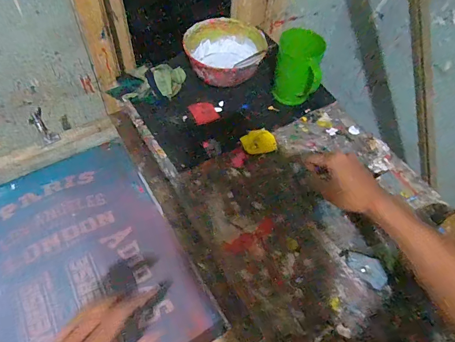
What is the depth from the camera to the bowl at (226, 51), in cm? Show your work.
Opposite edges: (183, 47), (269, 47)
True size parallel to the image plane ≈ 19.3 cm
Apparent size = 269 - 183 = 86 px
Focal length ≈ 330 px
Distance = focal length × true size / apparent size = 330 × 19.3 / 86 = 74.1 cm
